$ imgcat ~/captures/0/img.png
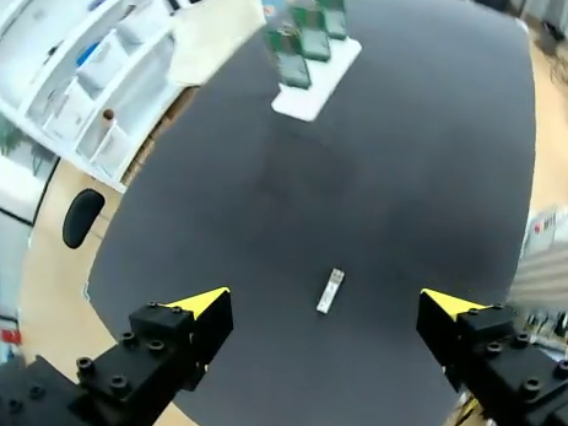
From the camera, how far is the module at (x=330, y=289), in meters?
0.306 meters.

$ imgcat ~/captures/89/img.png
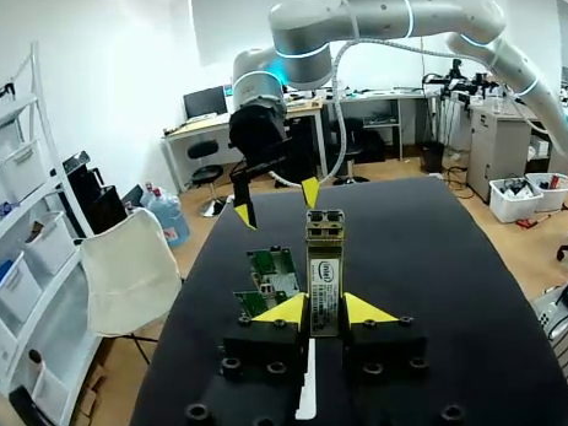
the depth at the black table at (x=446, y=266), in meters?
0.420 meters.

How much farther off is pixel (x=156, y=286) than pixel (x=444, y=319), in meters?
0.849 meters.

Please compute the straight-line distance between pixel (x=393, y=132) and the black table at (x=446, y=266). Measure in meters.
2.607 meters.

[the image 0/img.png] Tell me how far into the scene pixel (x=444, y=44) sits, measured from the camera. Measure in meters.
0.387 meters.

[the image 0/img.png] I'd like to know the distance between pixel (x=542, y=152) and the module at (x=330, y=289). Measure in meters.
1.491 meters.

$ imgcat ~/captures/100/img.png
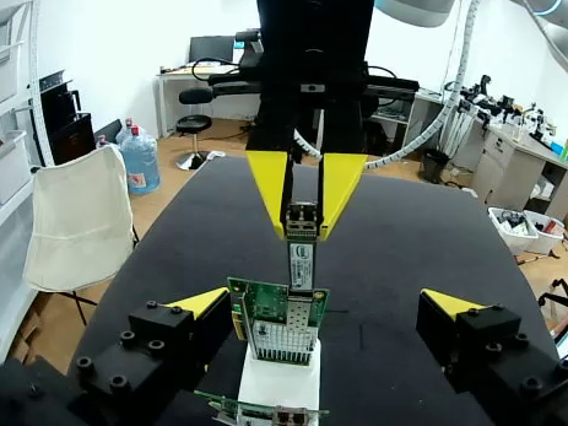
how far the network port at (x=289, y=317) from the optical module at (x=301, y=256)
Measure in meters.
0.069 meters.

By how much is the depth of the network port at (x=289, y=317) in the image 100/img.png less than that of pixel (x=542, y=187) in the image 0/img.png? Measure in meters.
0.629 meters.

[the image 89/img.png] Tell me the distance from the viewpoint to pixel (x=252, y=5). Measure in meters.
2.289 meters.

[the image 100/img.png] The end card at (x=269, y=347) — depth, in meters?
0.208 meters.

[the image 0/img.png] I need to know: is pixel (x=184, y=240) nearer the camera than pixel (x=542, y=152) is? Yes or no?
Yes.

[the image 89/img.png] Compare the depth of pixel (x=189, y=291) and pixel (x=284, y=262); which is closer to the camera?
Pixel (x=284, y=262).

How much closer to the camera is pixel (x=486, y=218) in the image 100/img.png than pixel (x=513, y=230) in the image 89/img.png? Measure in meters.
0.834 meters.

